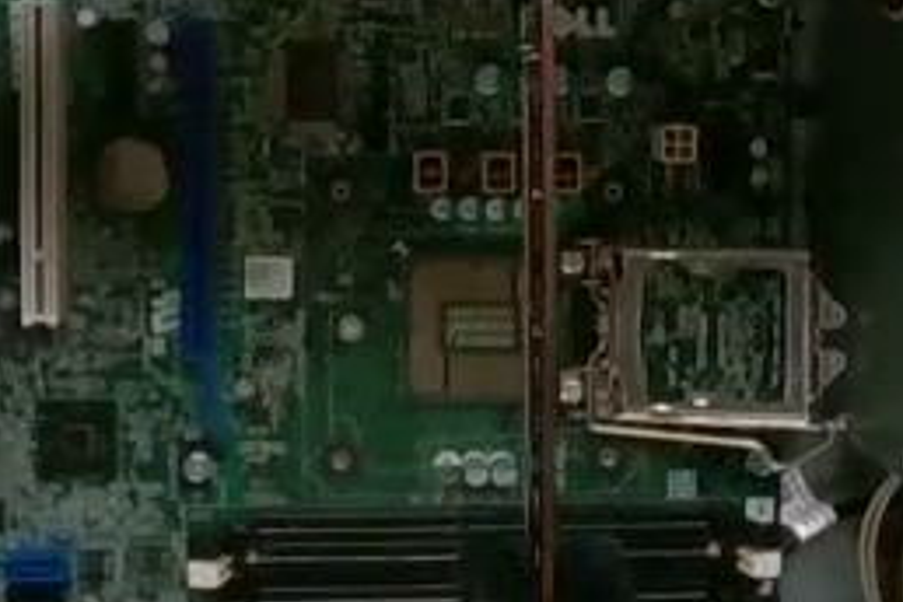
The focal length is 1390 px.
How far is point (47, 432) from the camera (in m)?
0.38
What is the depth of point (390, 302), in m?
0.38
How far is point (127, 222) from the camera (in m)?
0.38
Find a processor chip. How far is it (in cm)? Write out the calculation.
Location: (460, 292)
Edges: (465, 257), (465, 400)
Size in the image = 400 - 257 = 143 px
Actual size ≈ 4.0 cm
Distance from the camera = focal length × actual size / size in the image = 1390 × 4.0 / 143 = 38.9 cm
